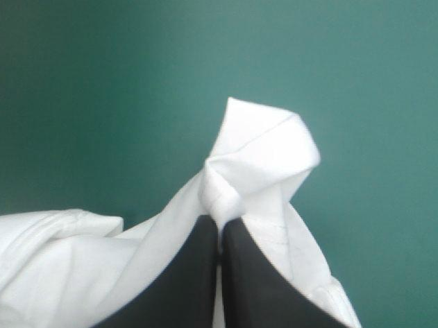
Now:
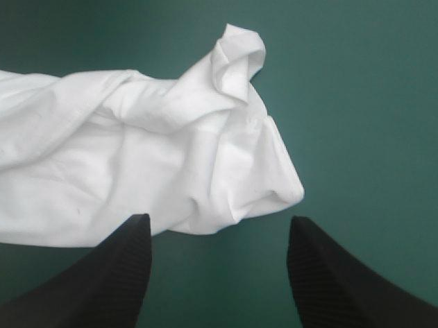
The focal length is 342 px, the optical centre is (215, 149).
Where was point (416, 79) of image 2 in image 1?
out of view
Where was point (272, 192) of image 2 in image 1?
out of view
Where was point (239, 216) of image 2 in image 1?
out of view
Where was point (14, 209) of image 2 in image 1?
out of view
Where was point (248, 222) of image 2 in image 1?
out of view
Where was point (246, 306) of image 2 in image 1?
out of view
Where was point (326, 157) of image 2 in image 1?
out of view
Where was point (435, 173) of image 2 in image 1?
out of view
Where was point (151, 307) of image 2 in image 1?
out of view
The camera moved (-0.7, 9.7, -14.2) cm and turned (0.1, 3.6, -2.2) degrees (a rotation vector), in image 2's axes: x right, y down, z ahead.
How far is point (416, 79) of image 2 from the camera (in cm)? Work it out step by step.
Match in image 1: out of view, so can't triangulate
Depth ~ 32.8 cm
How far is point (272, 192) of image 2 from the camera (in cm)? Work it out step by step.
Match in image 1: out of view, so can't triangulate
Depth ~ 30.6 cm
